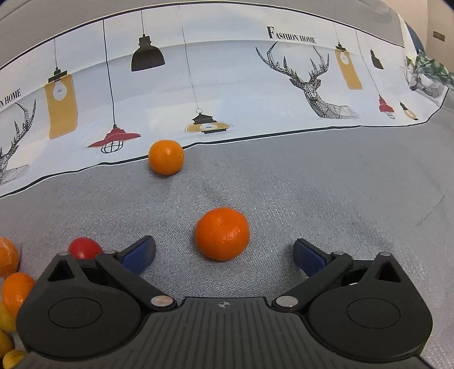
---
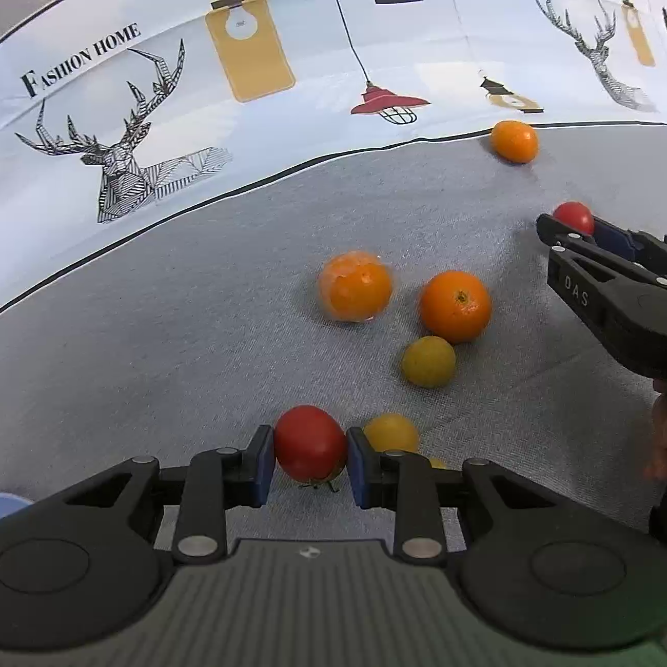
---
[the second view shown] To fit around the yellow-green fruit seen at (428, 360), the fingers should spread 1.1 inches.
